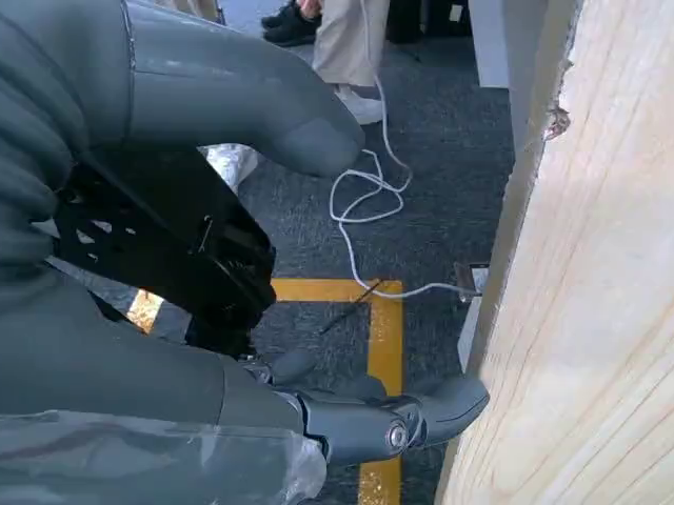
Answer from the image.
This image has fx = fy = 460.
What distance is the spot at (230, 332) from the camera at? A rough figure will do.
48 cm
Say whether the spot at (331, 208) sits closer to the lens than the spot at (646, 382) does.
no
I'd like the distance from the camera to the spot at (389, 341). A rough figure will do.
96 cm
Say the depth of the spot at (649, 114). A rough figure will do.
8 cm
